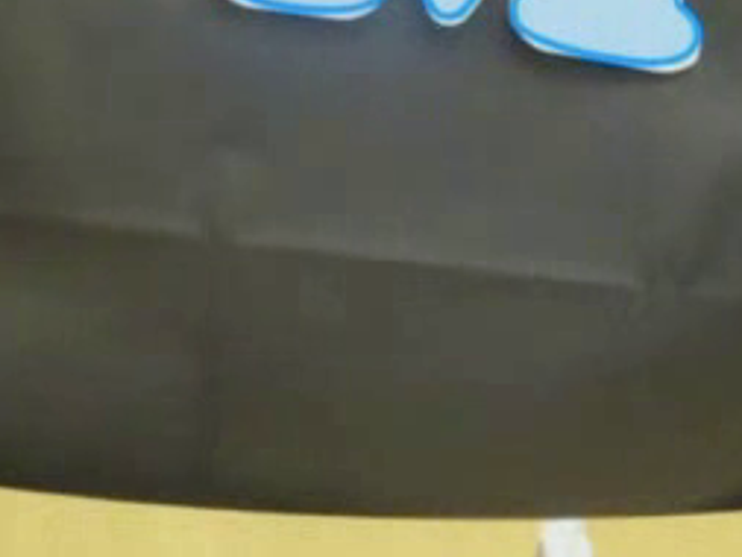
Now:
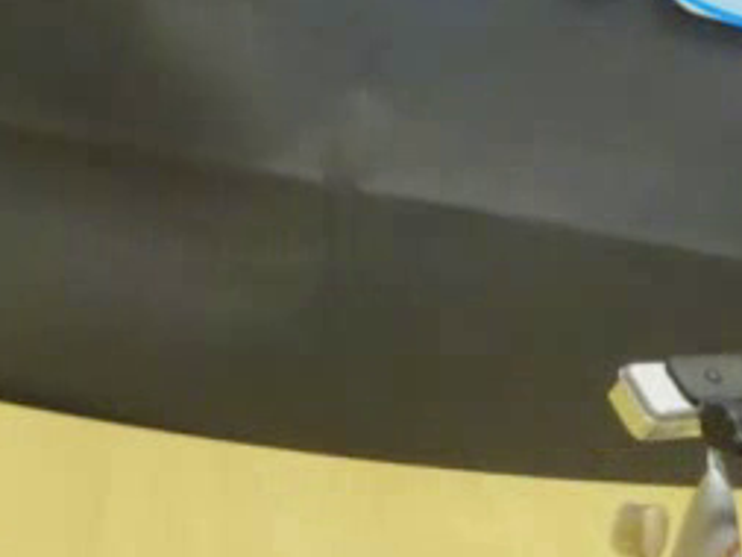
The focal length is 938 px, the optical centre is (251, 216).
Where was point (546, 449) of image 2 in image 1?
[438, 497]
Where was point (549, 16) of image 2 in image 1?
[407, 65]
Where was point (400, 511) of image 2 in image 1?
[292, 556]
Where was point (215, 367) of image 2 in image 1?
[114, 427]
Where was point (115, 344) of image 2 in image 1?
[16, 410]
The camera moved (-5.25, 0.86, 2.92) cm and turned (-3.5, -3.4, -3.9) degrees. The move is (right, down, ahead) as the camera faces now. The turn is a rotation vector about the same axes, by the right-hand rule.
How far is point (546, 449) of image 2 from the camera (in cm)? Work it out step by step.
In image 1: (438, 497)
Lens distortion: too large to triangulate
Depth ~ 79.4 cm
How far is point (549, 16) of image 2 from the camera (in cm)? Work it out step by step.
In image 1: (407, 65)
Lens distortion: too large to triangulate
Depth ~ 71.0 cm
